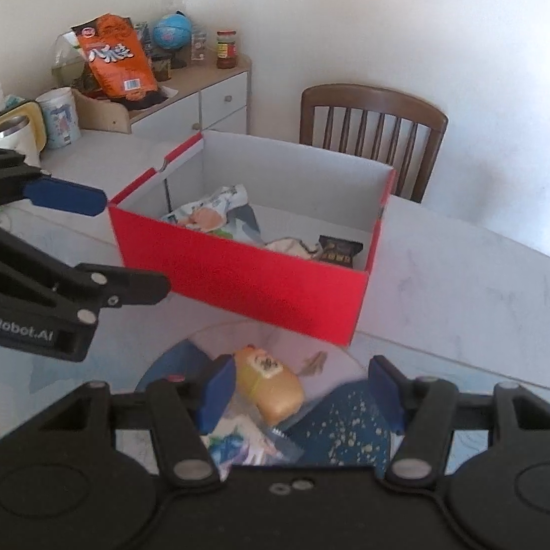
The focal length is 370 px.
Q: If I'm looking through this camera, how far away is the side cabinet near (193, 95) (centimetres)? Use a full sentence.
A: The side cabinet near (193, 95) appears at a camera distance of 90.1 centimetres.
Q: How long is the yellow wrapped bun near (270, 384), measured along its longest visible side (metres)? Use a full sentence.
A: The estimated length of the yellow wrapped bun near (270, 384) is 0.074 metres.
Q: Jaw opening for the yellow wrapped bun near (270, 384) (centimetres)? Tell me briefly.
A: The yellow wrapped bun near (270, 384) measures 4.5 centimetres across.
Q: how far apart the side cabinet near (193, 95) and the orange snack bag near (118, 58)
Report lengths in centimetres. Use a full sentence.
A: The side cabinet near (193, 95) and the orange snack bag near (118, 58) are 27.8 centimetres apart.
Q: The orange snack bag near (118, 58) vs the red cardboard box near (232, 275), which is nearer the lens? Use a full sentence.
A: Of the orange snack bag near (118, 58) and the red cardboard box near (232, 275), nearest the camera position is the red cardboard box.
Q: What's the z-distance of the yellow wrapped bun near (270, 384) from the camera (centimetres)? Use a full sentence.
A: In this image, the depth of the yellow wrapped bun near (270, 384) is roughly 29.1 centimetres.
